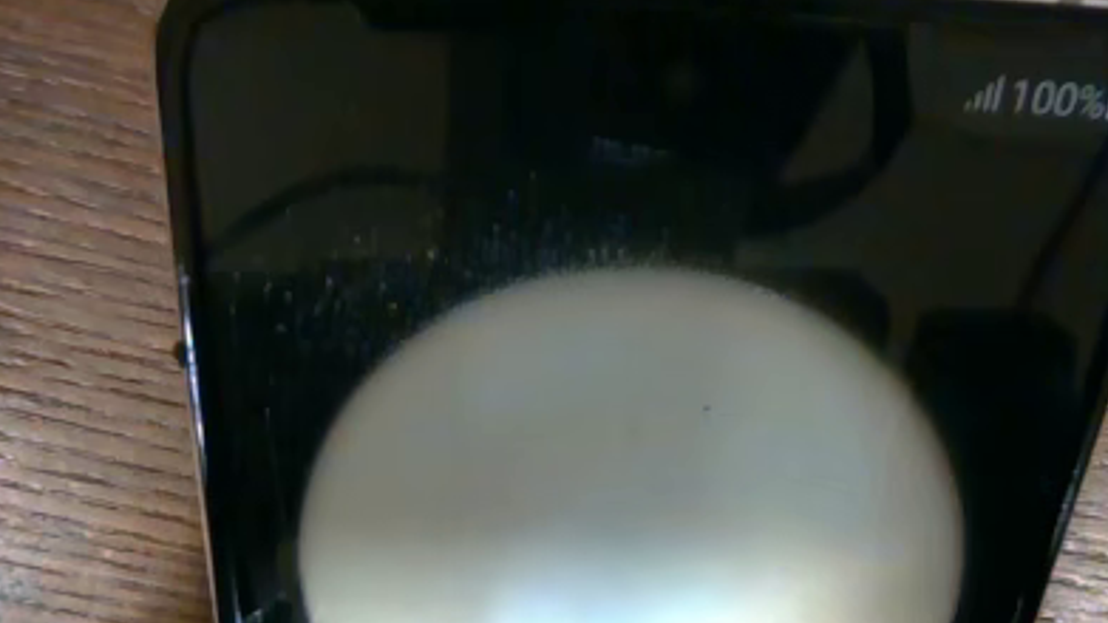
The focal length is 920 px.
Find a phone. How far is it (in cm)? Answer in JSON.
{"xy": [468, 120], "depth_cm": 6.7}
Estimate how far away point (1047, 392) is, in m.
0.077
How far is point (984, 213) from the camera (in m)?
0.070
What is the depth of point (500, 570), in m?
0.081
